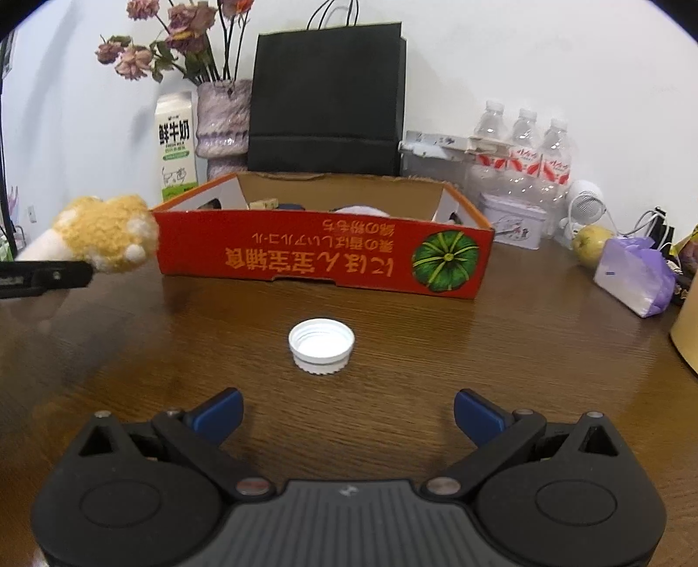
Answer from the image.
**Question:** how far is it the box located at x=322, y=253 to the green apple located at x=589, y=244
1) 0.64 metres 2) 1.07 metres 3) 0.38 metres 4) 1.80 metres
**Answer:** 3) 0.38 metres

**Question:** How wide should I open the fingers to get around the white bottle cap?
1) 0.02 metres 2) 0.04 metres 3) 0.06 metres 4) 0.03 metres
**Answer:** 2) 0.04 metres

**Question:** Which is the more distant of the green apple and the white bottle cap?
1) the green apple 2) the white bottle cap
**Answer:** 1) the green apple

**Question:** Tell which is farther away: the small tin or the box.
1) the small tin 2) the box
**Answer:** 1) the small tin

